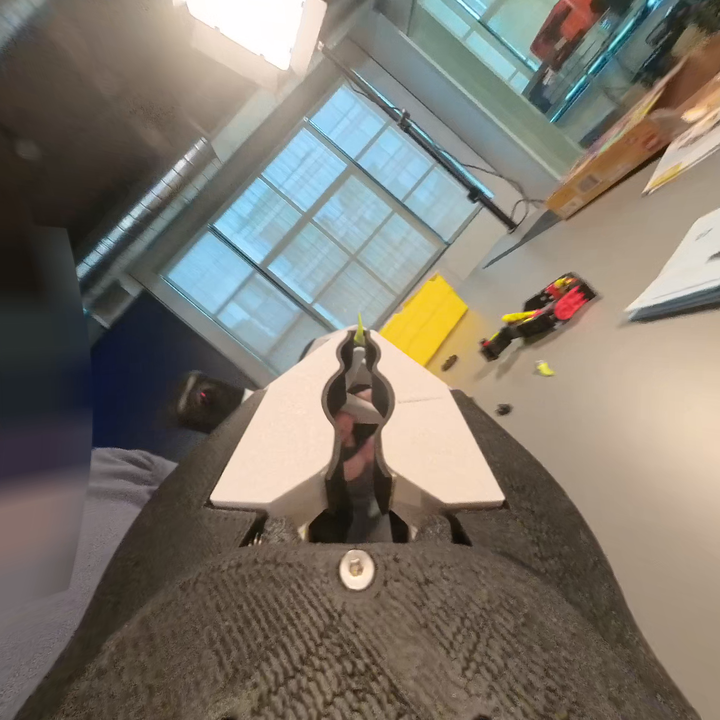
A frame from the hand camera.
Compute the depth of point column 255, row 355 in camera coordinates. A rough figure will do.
Approximately 10 feet
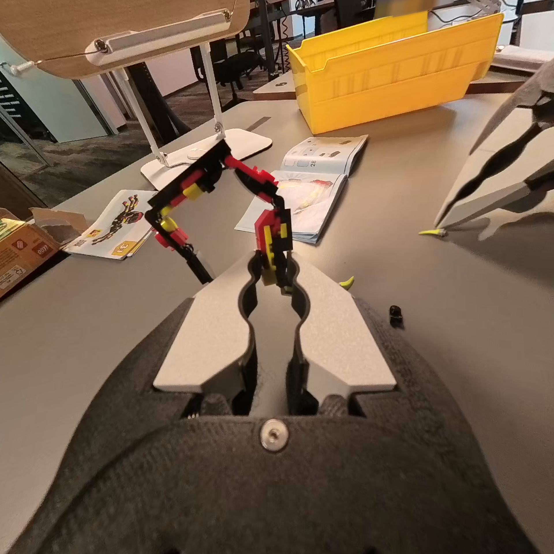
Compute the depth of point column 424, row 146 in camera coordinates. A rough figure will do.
Approximately 1 foot
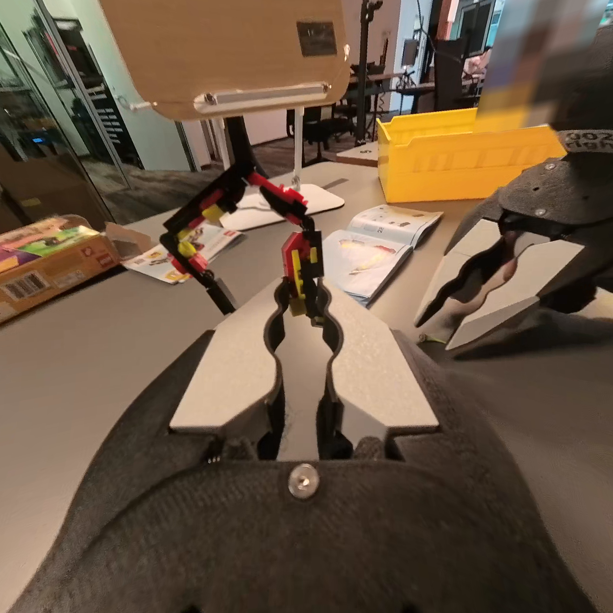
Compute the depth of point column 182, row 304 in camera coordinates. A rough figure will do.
Approximately 1 foot
